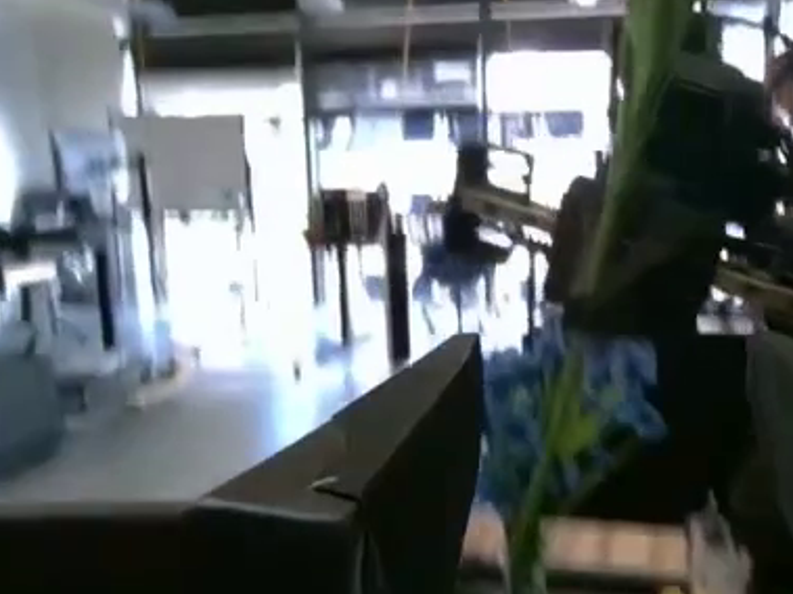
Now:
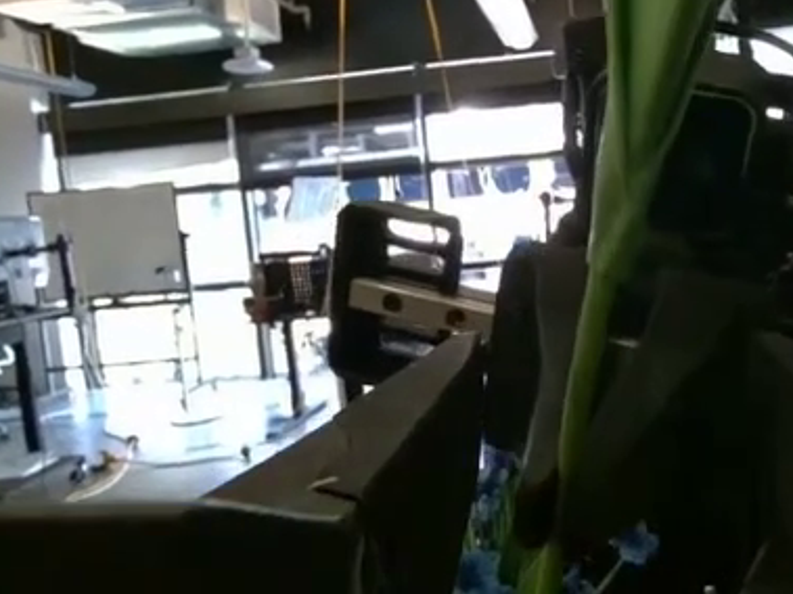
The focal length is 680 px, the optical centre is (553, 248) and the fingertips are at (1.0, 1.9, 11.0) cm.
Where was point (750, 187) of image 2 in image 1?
[725, 152]
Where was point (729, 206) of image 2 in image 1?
[704, 165]
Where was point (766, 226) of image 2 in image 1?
[730, 180]
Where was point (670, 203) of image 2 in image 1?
[665, 159]
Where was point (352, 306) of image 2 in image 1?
[462, 208]
